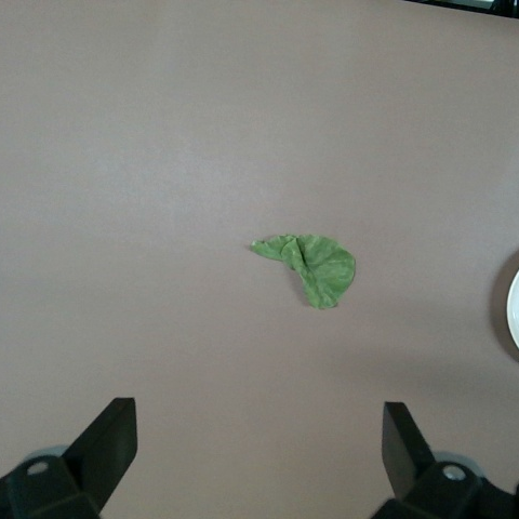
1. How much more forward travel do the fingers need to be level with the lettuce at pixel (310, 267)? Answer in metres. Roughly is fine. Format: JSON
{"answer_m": 0.43}
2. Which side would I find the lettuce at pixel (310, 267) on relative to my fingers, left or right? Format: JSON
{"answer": "right"}
